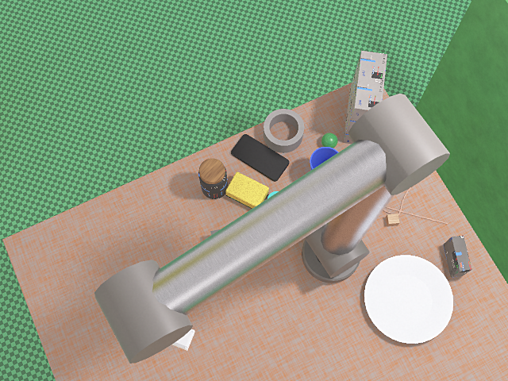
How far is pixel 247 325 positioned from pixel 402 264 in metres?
0.409

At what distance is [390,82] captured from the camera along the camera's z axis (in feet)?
8.432

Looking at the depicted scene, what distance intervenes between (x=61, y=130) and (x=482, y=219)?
5.182 feet

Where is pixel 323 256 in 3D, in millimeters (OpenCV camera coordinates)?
(158, 151, 1473)

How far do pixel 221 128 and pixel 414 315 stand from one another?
3.947ft

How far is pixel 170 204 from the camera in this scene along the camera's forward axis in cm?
165.8

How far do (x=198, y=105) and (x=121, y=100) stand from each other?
30.7cm

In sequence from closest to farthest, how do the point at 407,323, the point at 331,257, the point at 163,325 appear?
the point at 163,325 < the point at 331,257 < the point at 407,323

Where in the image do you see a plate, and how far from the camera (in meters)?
[409,299], 1.573 meters

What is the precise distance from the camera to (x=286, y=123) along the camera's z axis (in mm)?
1736

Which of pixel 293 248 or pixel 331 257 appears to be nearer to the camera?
pixel 331 257

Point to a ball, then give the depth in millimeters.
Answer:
(329, 140), 1674 millimeters

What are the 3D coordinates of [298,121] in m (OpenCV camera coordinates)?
(0.117, -0.179, 1.684)

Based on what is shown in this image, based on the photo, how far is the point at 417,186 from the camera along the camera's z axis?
5.497 ft

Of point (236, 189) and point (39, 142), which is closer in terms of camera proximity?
point (236, 189)

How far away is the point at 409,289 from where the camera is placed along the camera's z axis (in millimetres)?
1582

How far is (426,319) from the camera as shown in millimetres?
1556

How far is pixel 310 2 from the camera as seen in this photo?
8.844ft

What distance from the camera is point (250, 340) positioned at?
1.544 metres
